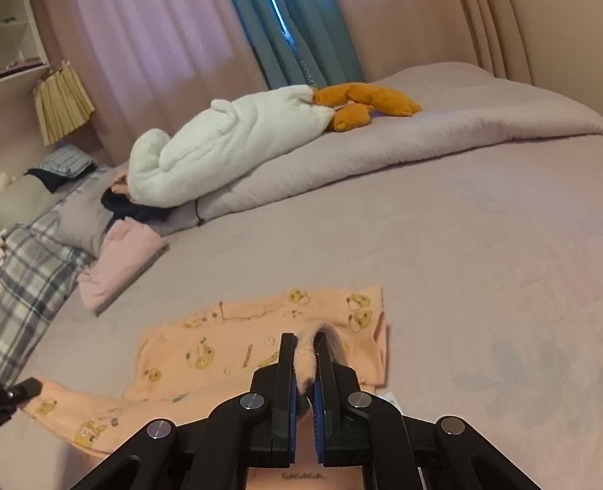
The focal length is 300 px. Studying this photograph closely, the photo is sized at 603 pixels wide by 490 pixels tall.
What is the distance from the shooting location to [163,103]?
52.61 inches

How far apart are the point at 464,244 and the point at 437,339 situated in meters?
0.150

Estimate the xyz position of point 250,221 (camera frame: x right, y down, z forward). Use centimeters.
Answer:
(-10.9, -5.1, 64.6)

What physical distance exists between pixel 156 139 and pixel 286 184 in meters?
0.379

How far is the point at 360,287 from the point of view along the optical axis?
366 millimetres

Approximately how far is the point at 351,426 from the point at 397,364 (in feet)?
0.704

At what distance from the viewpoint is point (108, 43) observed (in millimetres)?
1101

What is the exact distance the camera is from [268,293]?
0.425 m

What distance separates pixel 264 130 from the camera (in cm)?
67.2

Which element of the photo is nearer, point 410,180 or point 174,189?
point 410,180

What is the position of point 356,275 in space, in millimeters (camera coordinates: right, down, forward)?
(72, 39, 387)

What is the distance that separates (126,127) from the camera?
139.0 cm

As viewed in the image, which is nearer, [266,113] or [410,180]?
[410,180]

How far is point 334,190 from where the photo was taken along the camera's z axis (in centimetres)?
61.3

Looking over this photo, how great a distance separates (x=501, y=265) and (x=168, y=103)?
1.579 metres

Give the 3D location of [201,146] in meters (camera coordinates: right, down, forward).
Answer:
(-0.225, -0.226, 0.636)

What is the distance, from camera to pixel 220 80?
1.268 m

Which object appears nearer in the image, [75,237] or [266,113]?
[266,113]

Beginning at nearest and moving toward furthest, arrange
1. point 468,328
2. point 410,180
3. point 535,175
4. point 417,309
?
point 468,328 < point 417,309 < point 535,175 < point 410,180

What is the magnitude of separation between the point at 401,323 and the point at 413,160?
407 millimetres

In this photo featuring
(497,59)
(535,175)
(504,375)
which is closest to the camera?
(504,375)

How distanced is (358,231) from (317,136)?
0.389 m

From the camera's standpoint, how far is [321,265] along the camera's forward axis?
1.412ft
